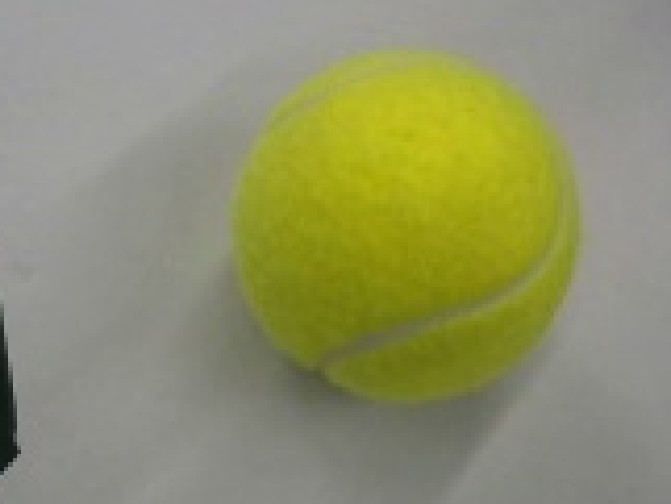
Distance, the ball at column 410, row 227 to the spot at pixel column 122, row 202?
Going straight from the ball at column 410, row 227 to the spot at pixel column 122, row 202 covers 8.2 cm.
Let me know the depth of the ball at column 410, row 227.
The range from the camera to the ball at column 410, row 227 is 14.5 cm.
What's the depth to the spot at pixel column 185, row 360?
The camera is separated from the spot at pixel column 185, row 360 by 18.9 cm.
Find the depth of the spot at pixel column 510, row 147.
The image puts the spot at pixel column 510, row 147 at a depth of 15.1 cm.
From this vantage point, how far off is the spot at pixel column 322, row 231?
Looking through the camera, the spot at pixel column 322, row 231 is about 14.9 cm away.
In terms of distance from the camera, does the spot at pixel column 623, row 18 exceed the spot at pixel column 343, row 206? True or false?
true
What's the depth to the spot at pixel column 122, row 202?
The distance from the camera to the spot at pixel column 122, row 202 comes out to 20.2 cm.
